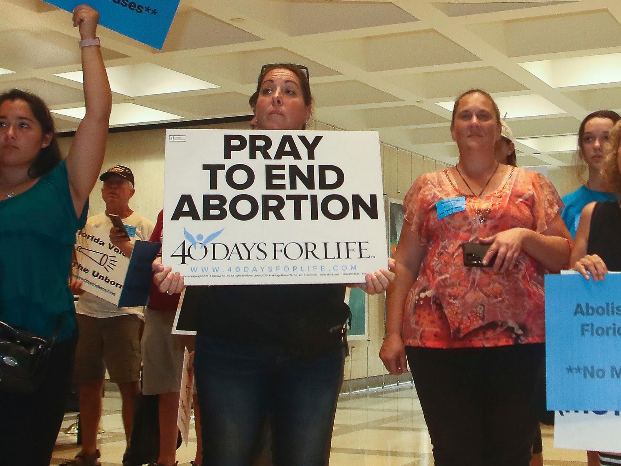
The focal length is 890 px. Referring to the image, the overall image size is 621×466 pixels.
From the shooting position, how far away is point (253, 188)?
259 centimetres

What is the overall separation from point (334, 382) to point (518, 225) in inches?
28.2

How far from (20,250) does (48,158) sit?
0.33 meters

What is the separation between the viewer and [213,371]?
2.47m

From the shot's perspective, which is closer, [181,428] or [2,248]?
[2,248]

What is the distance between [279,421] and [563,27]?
5354 millimetres

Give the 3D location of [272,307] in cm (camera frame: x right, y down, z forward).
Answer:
(-9, 19, 247)

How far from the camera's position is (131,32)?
308 cm

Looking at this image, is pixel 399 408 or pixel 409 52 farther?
pixel 399 408

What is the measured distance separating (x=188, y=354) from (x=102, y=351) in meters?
0.73

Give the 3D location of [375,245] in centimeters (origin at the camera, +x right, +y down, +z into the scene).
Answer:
(19, 3, 257)

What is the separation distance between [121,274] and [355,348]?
273 inches

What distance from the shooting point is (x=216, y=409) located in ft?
8.05

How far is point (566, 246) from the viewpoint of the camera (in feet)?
8.62

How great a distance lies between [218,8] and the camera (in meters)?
6.13

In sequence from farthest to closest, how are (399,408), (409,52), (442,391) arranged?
(399,408) → (409,52) → (442,391)

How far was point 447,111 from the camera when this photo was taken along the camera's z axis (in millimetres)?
10056

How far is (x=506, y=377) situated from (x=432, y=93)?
6.85 metres

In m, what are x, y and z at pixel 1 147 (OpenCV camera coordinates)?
(-0.88, -0.26, 2.74)

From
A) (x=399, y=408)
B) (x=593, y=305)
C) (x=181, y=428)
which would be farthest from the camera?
(x=399, y=408)

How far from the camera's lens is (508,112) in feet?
32.6

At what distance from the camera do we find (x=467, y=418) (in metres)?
2.65

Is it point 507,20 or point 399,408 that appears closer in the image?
point 507,20
